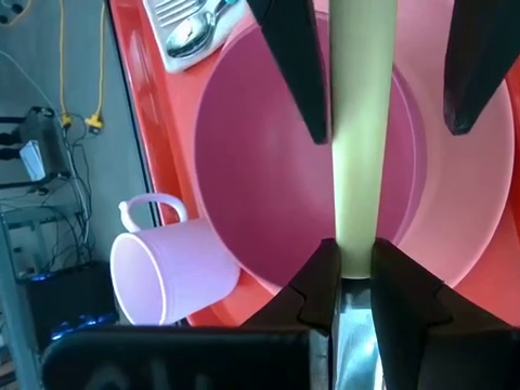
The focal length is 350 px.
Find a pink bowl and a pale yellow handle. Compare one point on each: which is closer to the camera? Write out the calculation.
Pink bowl: pixel (264, 169), depth ≈ 25.0 cm
Pale yellow handle: pixel (363, 17), depth ≈ 9.0 cm
Depths: 9.0 < 25.0
Closer to the camera: pale yellow handle
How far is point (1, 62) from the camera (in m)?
3.357
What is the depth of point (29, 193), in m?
2.971
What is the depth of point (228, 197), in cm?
24.0
